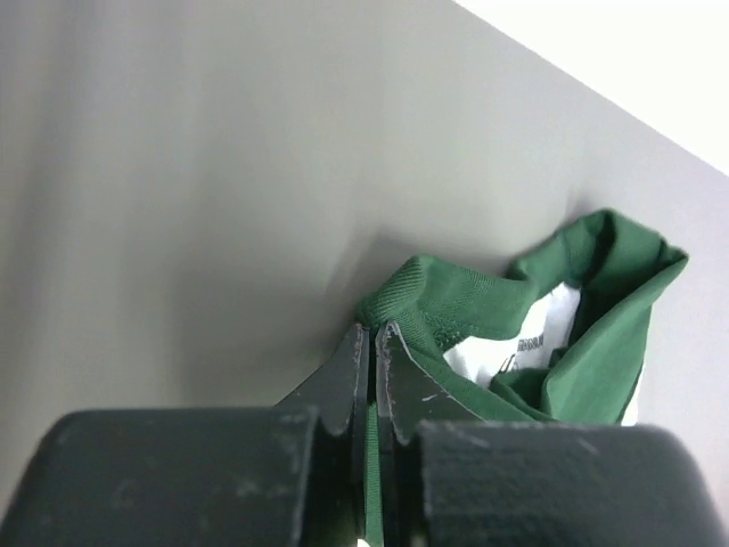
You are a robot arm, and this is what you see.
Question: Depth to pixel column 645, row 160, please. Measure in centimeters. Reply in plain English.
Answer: Roughly 26.1 cm.

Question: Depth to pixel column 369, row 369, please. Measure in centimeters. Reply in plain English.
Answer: Roughly 10.3 cm.

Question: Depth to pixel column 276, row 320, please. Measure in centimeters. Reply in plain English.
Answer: Roughly 12.8 cm.

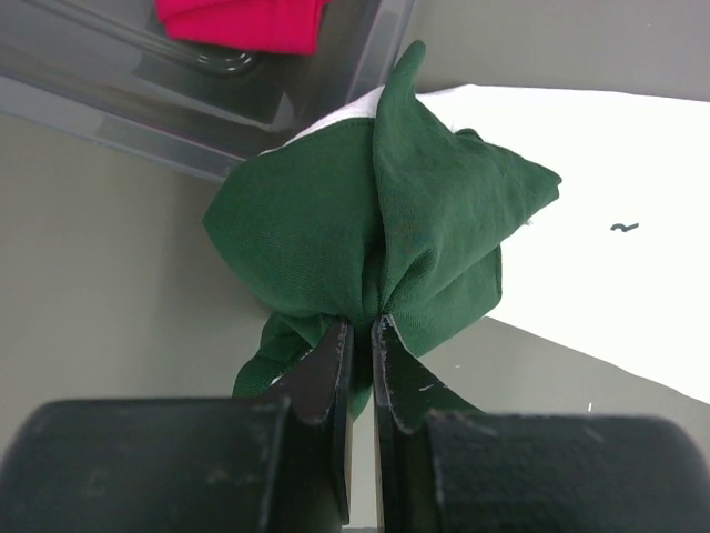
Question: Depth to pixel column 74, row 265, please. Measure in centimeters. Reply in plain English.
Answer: Roughly 26.2 cm.

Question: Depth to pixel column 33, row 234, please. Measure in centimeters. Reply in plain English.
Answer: Roughly 25.3 cm.

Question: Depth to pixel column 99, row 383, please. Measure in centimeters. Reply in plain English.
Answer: Roughly 27.7 cm.

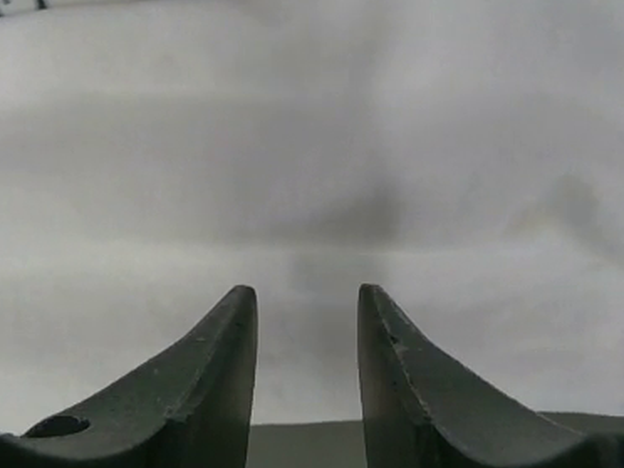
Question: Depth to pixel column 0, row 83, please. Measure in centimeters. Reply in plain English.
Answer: Roughly 14.9 cm.

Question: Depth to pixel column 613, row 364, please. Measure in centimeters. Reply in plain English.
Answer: Roughly 17.0 cm.

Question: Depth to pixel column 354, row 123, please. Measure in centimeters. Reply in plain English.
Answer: Roughly 15.7 cm.

